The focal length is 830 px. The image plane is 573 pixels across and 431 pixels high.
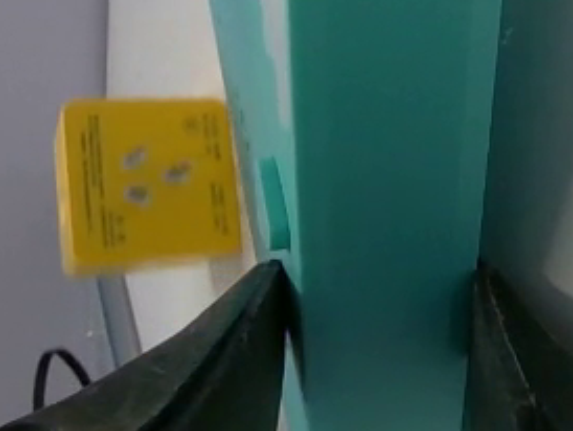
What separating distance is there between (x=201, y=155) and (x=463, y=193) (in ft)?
0.66

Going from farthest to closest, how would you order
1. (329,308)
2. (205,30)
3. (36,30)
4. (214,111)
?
(36,30), (205,30), (214,111), (329,308)

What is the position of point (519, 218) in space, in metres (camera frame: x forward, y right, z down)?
(0.139, 0.041, 0.001)

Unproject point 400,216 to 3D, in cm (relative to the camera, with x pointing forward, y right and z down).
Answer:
(11.9, 1.7, 0.0)

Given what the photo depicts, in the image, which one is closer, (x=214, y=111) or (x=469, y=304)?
(x=469, y=304)

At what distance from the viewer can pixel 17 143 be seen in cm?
67.4

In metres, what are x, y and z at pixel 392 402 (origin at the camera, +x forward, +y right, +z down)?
(0.145, 0.019, 0.033)

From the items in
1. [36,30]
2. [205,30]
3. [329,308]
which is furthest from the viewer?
[36,30]

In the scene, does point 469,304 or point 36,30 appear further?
point 36,30

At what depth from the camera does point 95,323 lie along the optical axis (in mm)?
810

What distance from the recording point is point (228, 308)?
0.12m

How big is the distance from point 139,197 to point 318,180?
197 millimetres

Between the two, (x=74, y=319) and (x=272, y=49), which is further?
(x=74, y=319)

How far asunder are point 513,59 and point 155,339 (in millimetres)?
410

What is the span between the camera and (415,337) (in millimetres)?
135

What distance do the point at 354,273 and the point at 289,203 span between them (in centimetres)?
1.5

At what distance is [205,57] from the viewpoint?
343 millimetres

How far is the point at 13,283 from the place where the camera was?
0.75 m

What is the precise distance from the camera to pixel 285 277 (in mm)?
138

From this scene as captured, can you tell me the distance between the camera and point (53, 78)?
65.0 cm

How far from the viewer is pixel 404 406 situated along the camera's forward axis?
0.14 m

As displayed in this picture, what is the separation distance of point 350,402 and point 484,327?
0.127ft

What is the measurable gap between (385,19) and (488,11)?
0.51 inches
